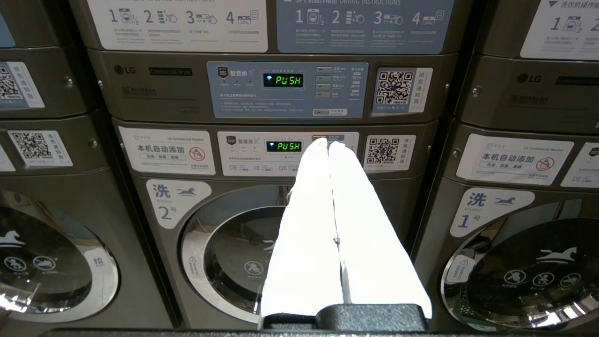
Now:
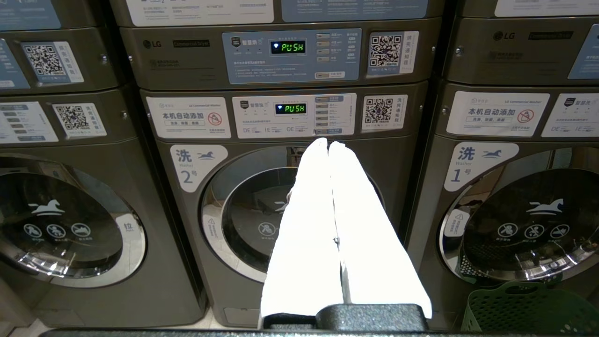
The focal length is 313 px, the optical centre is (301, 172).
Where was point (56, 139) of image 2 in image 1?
[12, 169]
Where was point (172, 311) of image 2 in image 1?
out of view
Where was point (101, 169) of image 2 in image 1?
[67, 201]
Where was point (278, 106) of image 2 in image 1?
[269, 143]
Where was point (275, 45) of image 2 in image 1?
[268, 77]
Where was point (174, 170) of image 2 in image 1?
[150, 205]
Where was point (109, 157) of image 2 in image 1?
[76, 188]
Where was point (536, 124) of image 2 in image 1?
[555, 173]
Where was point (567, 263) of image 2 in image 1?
[574, 311]
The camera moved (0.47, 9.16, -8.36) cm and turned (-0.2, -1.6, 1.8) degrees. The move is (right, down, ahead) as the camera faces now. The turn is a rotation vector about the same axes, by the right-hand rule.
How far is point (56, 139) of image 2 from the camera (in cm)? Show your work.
Same point in image 1: (12, 169)
Lens distortion: small
Corrected for the turn = (12, 169) rotated by (0.2, 1.6, -1.8) degrees = (28, 177)
Shift in y = 177 − 139 = 38 px
Pixels from centre = 177 − 172 = 5 px
Depth = (focal length × move down − pixels from centre × move ahead) / shift = (313 × 9.16 − 5 × (-8.36)) / 38 = (2867.08 − (-41.8)) / 38 = 2908.88 / 38 = 76.5 cm
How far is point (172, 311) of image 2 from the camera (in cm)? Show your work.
Same point in image 1: out of view, so can't triangulate
Estimated depth ≈ 121.0 cm
